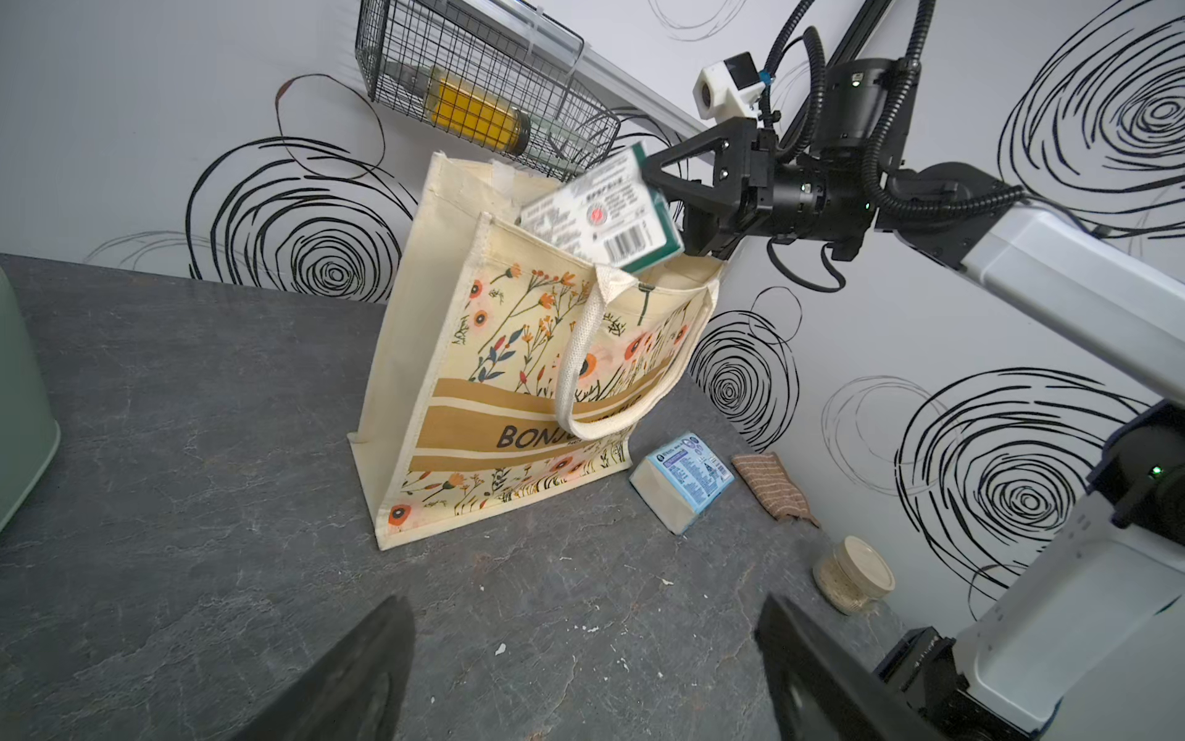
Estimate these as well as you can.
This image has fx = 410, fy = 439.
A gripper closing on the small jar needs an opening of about 9.6 centimeters.
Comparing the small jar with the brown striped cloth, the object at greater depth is the brown striped cloth.
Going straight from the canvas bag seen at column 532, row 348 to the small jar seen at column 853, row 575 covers 56.2 centimeters.
